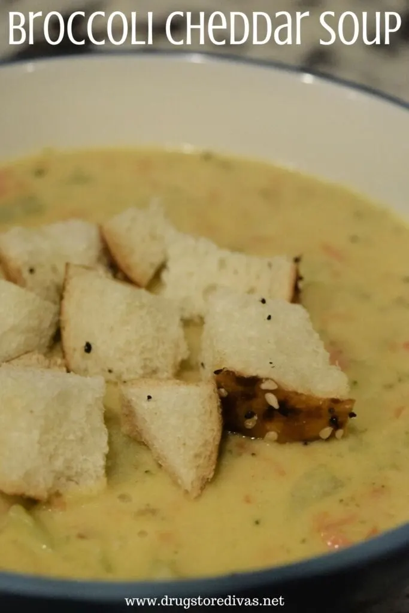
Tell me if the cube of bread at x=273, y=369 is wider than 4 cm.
no
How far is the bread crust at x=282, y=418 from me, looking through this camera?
~19.9 cm
